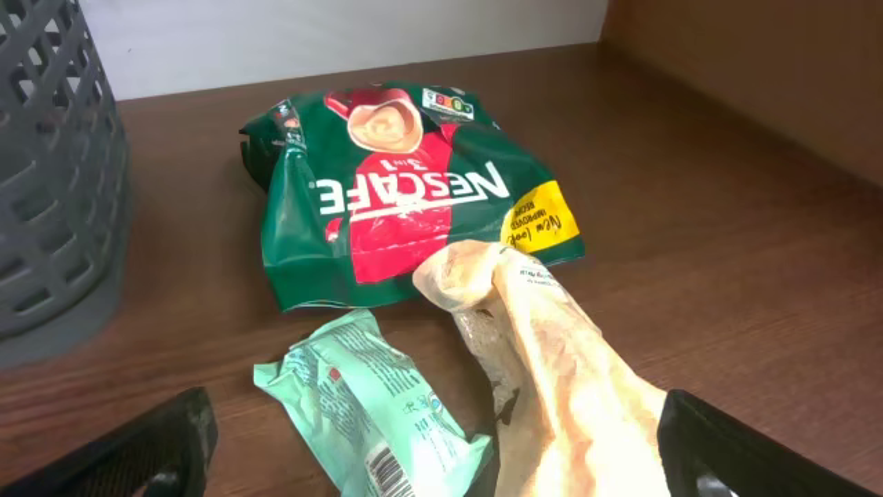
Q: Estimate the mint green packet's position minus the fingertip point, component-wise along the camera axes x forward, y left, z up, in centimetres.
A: (11.7, 3.3, -3.8)
